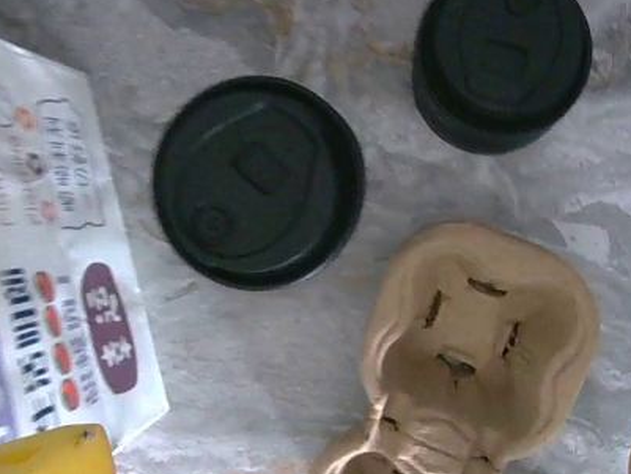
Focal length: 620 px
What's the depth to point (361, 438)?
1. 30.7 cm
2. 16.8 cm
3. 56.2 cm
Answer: 1
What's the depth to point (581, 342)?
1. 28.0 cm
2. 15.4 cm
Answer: 1
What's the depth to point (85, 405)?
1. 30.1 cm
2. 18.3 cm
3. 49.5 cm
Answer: 1
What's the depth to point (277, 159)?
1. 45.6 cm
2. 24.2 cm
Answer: 2
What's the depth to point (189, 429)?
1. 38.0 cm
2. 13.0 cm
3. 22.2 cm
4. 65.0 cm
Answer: 1
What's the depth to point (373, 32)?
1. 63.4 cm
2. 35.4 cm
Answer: 2
